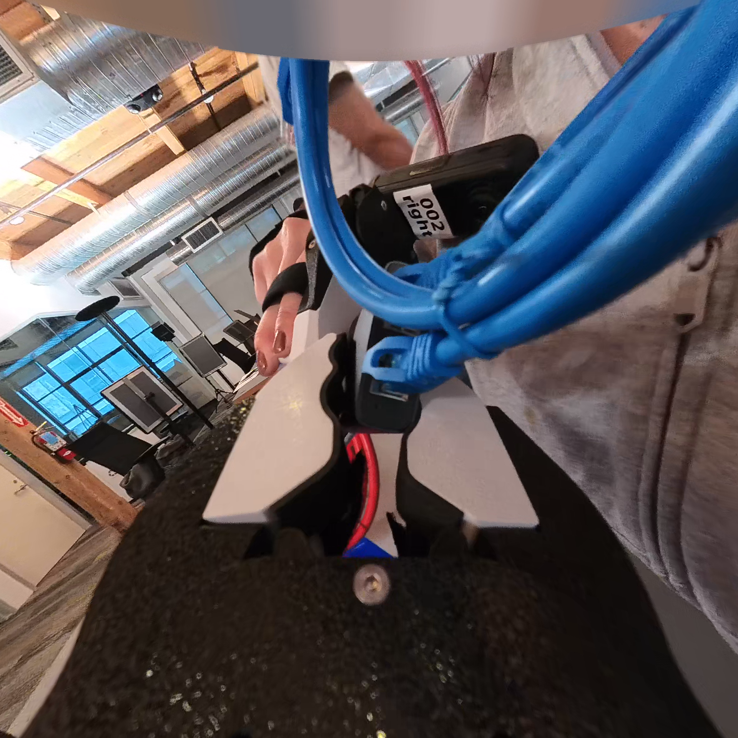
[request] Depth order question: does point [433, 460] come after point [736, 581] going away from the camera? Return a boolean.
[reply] false
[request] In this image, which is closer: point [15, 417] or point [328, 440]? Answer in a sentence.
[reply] Checking point [15, 417] against point [328, 440], the one with less depth is point [328, 440].
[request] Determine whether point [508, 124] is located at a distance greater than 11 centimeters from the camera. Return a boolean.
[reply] true
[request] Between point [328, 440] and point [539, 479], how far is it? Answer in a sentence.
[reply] The distance of point [539, 479] from point [328, 440] is about 5.1 centimeters.
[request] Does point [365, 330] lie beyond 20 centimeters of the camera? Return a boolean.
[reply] false
